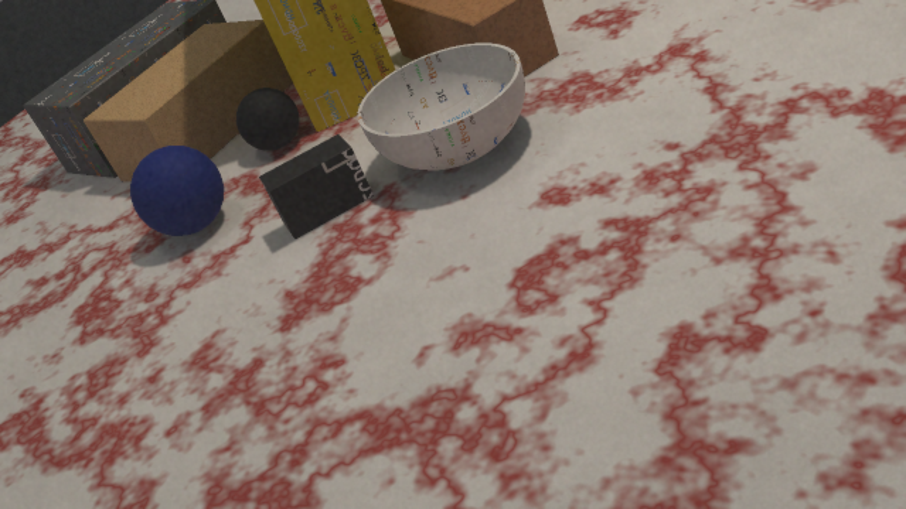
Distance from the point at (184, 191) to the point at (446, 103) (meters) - 0.17m
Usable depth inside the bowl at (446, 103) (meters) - 0.04m
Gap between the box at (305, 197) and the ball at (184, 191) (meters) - 0.04m
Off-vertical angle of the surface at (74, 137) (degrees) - 0 deg
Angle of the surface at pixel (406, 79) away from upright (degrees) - 6 deg
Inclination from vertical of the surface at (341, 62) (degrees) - 0 deg
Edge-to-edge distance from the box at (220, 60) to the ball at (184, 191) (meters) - 0.04m
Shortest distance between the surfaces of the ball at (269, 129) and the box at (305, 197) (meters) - 0.08m
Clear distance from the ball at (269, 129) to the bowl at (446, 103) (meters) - 0.08m
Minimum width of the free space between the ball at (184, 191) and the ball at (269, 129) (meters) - 0.04m
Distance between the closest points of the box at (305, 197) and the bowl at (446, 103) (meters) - 0.01m
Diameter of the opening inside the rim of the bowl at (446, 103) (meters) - 0.10m
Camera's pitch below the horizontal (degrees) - 34 deg
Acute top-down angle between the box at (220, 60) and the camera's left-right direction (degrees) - 59 deg
